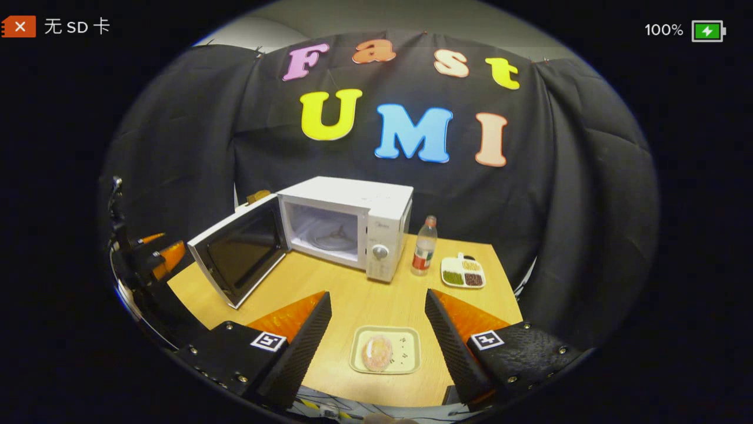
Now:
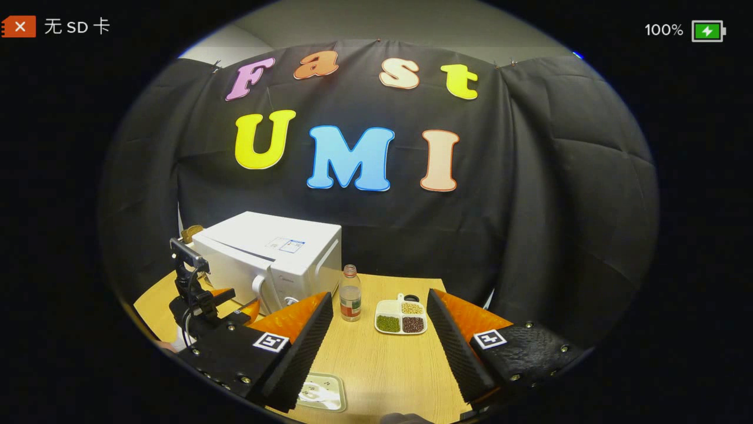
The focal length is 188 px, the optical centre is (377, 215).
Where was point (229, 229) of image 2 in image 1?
[309, 188]
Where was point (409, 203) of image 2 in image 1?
[465, 175]
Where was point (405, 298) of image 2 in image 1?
[464, 257]
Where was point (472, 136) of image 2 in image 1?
[517, 121]
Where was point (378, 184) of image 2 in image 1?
[439, 156]
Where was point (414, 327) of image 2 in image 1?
[475, 282]
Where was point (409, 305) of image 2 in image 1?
[468, 263]
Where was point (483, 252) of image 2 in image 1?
[526, 225]
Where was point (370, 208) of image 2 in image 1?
[431, 178]
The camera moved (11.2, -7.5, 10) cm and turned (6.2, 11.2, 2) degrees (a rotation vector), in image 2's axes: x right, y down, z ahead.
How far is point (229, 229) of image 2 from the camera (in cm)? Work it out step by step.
Same point in image 1: (309, 188)
Lens distortion: too large to triangulate
Estimated depth: about 45.9 cm
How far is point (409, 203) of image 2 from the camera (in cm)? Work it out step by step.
Same point in image 1: (465, 175)
Lens distortion: too large to triangulate
Estimated depth: about 75.0 cm
